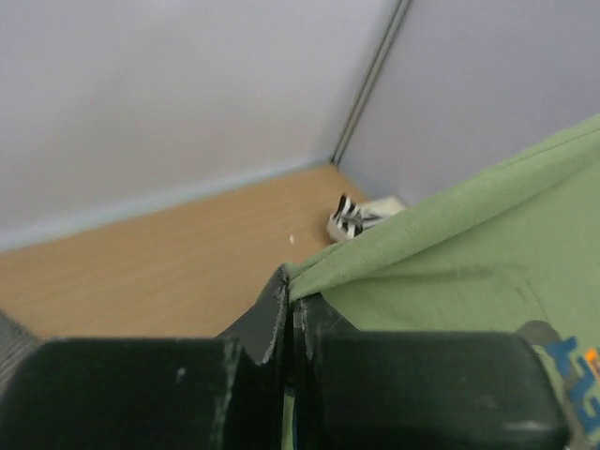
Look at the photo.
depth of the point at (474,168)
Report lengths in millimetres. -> 845mm
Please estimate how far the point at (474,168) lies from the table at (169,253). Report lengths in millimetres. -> 702mm
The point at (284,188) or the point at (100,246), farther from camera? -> The point at (284,188)
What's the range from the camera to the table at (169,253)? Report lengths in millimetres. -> 747mm
